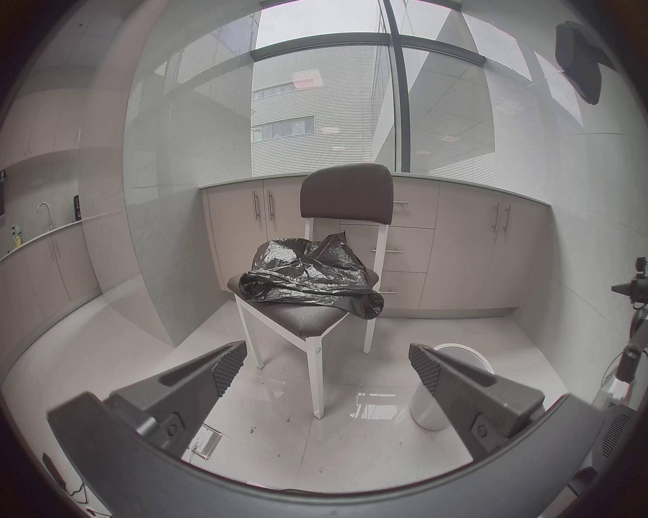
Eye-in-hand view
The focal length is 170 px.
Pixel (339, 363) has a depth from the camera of 27.9 in.
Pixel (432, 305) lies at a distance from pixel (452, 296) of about 4.9 in.
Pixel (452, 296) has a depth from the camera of 32.1 in.
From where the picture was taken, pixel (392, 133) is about 39.6 in away.
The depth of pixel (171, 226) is 26.7 in.
